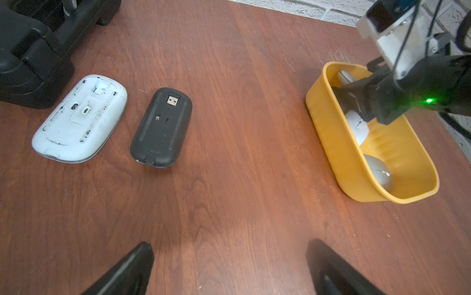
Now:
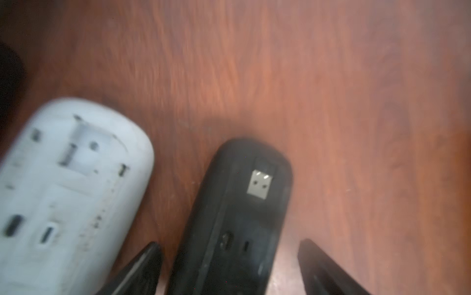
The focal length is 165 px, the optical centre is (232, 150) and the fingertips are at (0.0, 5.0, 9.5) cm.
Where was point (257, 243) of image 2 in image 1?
[172, 119]
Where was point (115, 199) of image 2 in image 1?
[111, 101]
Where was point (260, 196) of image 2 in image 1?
[173, 104]
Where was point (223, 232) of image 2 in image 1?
[156, 114]
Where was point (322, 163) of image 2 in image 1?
[213, 106]
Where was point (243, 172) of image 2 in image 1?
[165, 95]
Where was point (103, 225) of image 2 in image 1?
[107, 109]
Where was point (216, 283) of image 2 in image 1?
[153, 129]
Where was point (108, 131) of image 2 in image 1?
[109, 82]
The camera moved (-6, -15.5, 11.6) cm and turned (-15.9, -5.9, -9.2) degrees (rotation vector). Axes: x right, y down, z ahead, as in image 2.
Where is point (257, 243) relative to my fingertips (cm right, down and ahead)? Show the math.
Match in image 1: (172, 119)
Lens distortion: small
Corrected for the turn = (172, 119) rotated by (15.9, 5.9, 9.2) degrees = (195, 61)
Shift in y = 61 - 243 = -182 px
Pixels from centre = 61 - 150 = -89 px
Depth = (focal length * move down - pixels from centre * move ahead) / shift = (165 * (-15.5) - (-89) * 11.6) / (-182) = (-2557.5 - (-1032.4)) / (-182) = -1525.1 / (-182) = 8.4 cm
Right of the camera ~ 1.3 cm
Down from the camera ~ 4.4 cm
Offset = (right, down, depth) - fingertips = (1.3, 4.4, 8.4) - (0.0, 5.0, 9.5) = (1.3, -0.6, -1.1) cm
Between the fingers? maybe
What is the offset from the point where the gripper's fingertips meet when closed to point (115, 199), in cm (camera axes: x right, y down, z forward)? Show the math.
Match in image 1: (111, 101)
Lens distortion: small
Corrected for the turn = (111, 101) rotated by (15.9, 5.9, 9.2) degrees = (134, 31)
Shift in y = 31 - 199 = -168 px
Pixels from centre = 31 - 150 = -119 px
Depth = (focal length * move down - pixels from centre * move ahead) / shift = (165 * (-15.5) - (-119) * 11.6) / (-168) = (-2557.5 - (-1380.4)) / (-168) = -1177.1 / (-168) = 7.0 cm
Right of the camera ~ -5.0 cm
Down from the camera ~ 1.9 cm
Offset = (right, down, depth) - fingertips = (-5.0, 1.9, 7.0) - (0.0, 5.0, 9.5) = (-5.0, -3.1, -2.5) cm
Between the fingers? no
